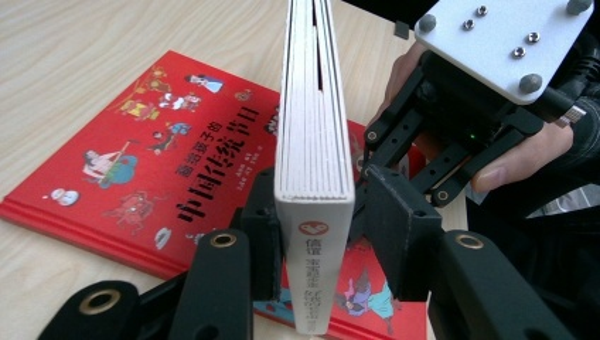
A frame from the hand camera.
Camera distance of the spot at pixel <579, 241>? Round it. Answer: 32 centimetres
What's the camera depth reading for the spot at pixel <45, 182>? Round it. Answer: 17 centimetres
For this image, is the spot at pixel <340, 237> less than 6 centimetres away from the camera? Reply YES or NO. Answer: NO
What is the true 3D distance from the spot at pixel <579, 241> to the spot at pixel <45, 182>? Round it. Answer: 46 centimetres
Can you see whether the spot at pixel <290, 172> or the spot at pixel <195, 114> is farther from the camera? Answer: the spot at pixel <195, 114>
Report the point-to-point distance between the spot at pixel <290, 172> and the spot at pixel <58, 274>. Round it. Answer: 16 centimetres
What's the depth of the spot at pixel <16, 252> in this frame? Round it. Answer: 16 centimetres
